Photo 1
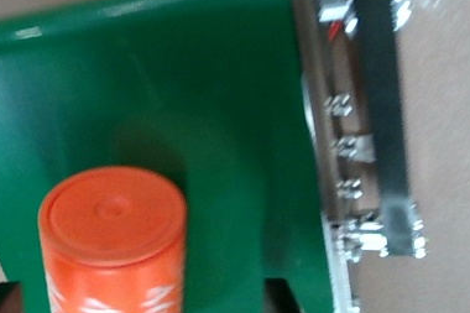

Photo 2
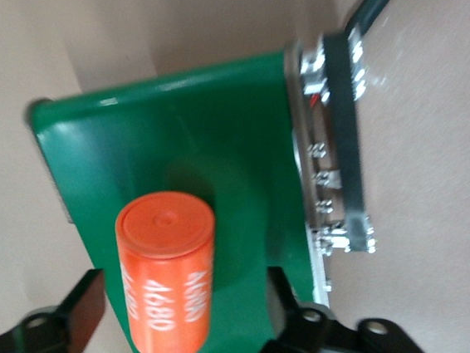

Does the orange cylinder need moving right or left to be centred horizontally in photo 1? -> right
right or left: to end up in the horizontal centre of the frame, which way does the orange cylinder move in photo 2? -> right
